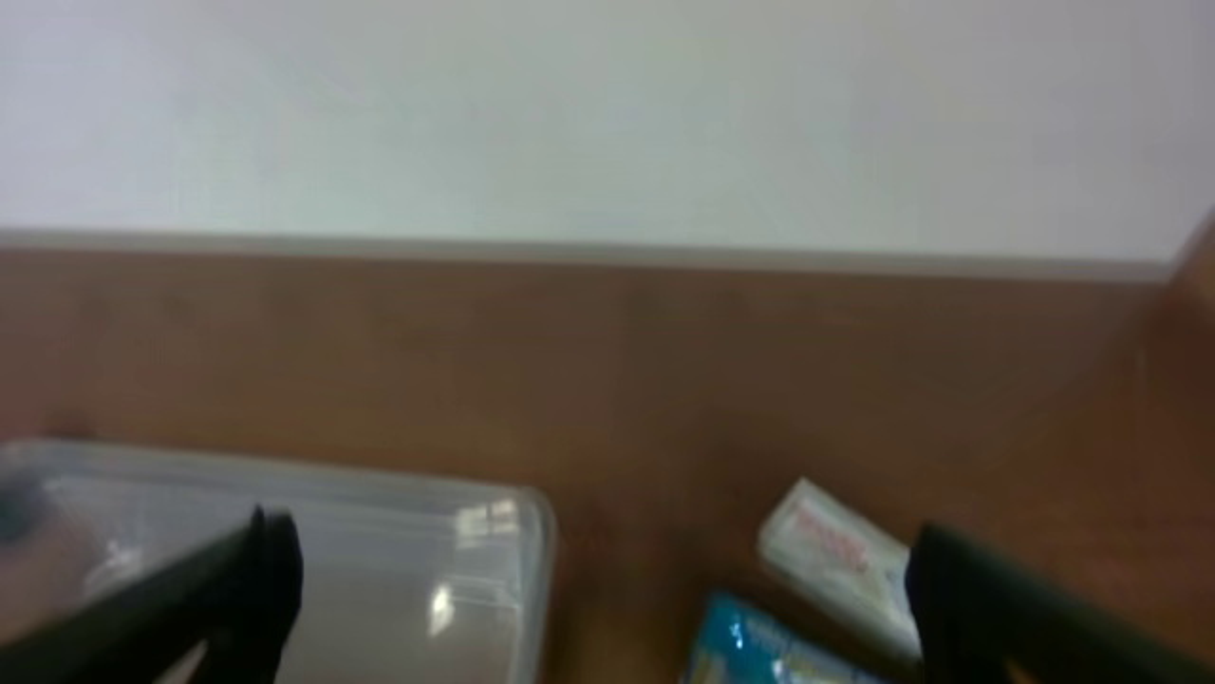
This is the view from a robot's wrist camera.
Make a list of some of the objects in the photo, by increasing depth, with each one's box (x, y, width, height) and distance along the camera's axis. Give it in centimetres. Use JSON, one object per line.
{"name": "white small box", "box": [759, 481, 162, 180], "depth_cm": 36.2}
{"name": "clear plastic container", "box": [0, 441, 554, 243], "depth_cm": 38.7}

